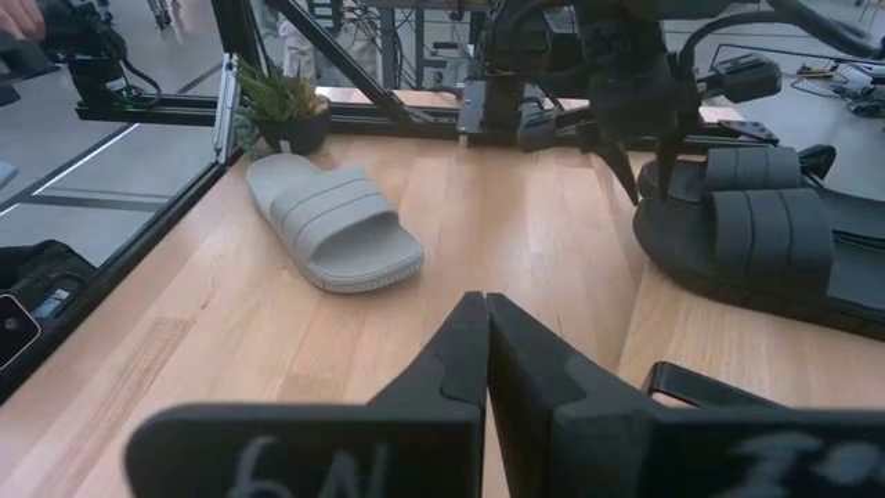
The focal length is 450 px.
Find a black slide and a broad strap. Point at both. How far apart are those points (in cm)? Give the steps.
Black slide: pixel (744, 246), depth ~ 32.6 cm
Broad strap: pixel (772, 251), depth ~ 32.0 cm
Difference in the image plane ~ 1.6 cm
Depth difference = 32.6 - 32.0 = 0.6 cm
Distance = sqrt(difference in the image plane**2 + depth difference**2) = sqrt(1.6**2 + 0.6**2) = 1.7 cm
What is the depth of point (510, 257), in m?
0.443
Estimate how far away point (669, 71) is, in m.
0.298
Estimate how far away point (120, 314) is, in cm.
37.7
